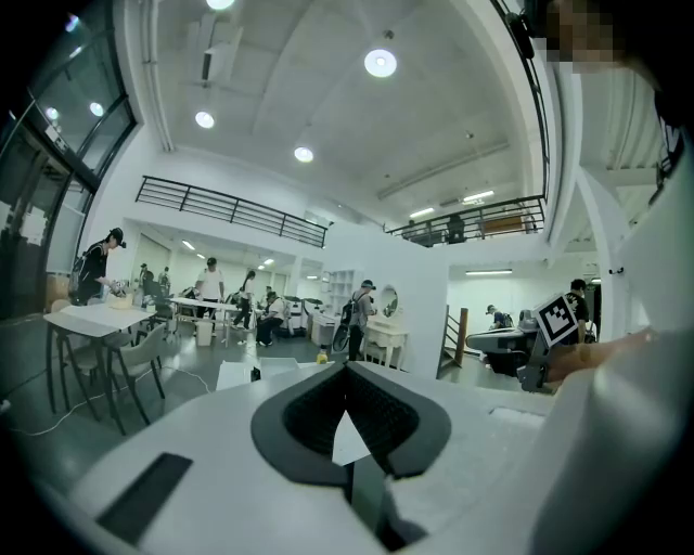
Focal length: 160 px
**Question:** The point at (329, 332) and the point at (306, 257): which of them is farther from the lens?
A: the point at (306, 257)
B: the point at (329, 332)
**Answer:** A: the point at (306, 257)

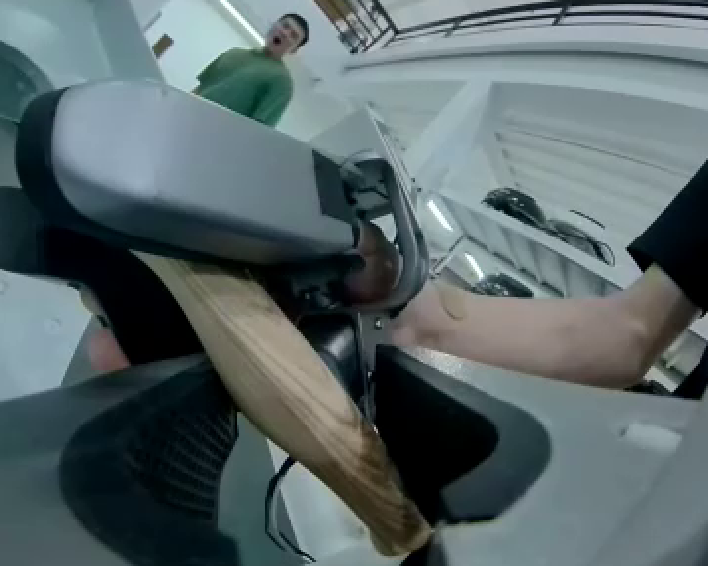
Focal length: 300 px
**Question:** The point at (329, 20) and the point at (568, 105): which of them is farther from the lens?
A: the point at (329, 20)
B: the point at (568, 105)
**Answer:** A: the point at (329, 20)

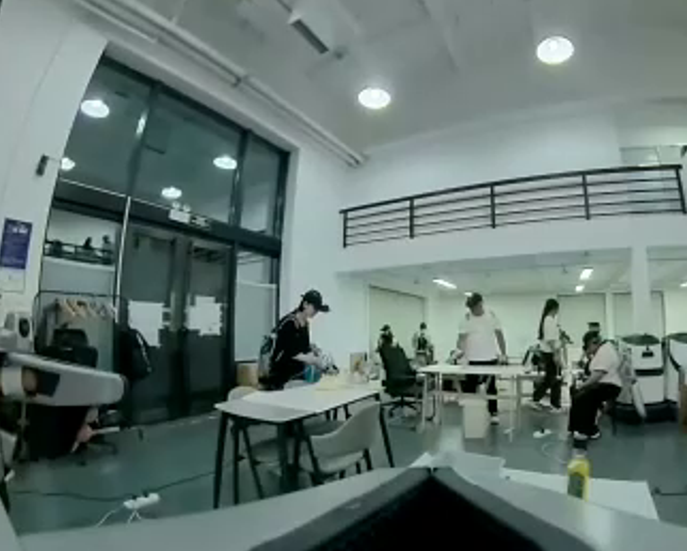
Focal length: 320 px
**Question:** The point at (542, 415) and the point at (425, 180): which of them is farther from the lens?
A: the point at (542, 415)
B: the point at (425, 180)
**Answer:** B: the point at (425, 180)

